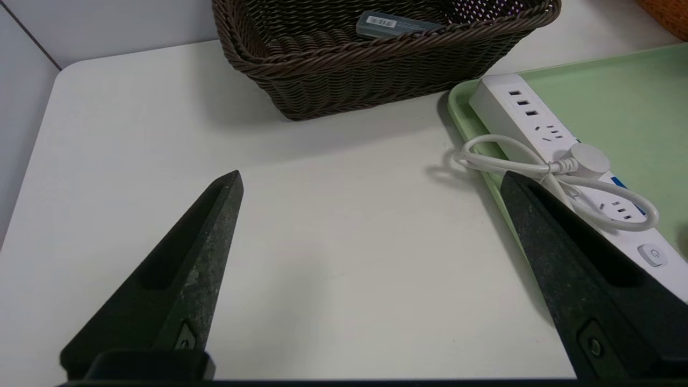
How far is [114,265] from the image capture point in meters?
0.287

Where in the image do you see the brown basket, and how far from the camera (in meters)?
[377, 81], 0.329 meters

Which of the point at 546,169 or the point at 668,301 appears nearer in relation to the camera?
the point at 668,301

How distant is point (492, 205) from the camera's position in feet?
1.000

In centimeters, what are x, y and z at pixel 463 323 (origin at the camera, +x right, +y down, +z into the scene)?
(9.0, 9.7, 25.5)

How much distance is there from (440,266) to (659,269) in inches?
5.65

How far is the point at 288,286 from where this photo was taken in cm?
27.3

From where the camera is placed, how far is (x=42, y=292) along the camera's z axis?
0.277 m

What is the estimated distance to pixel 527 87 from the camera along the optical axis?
33.4 cm

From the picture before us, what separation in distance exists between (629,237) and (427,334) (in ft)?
0.524

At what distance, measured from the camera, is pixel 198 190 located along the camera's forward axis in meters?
0.323

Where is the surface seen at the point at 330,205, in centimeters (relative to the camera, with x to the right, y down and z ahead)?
(-0.9, 1.2, 31.0)

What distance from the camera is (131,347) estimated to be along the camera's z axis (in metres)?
0.061

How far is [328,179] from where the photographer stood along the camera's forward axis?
0.325 m

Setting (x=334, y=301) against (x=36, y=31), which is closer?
(x=334, y=301)

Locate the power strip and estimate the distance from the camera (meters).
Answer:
[538,123], 0.306 meters

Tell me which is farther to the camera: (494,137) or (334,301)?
(494,137)

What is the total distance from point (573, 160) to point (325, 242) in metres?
0.203

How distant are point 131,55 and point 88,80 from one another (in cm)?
5.8
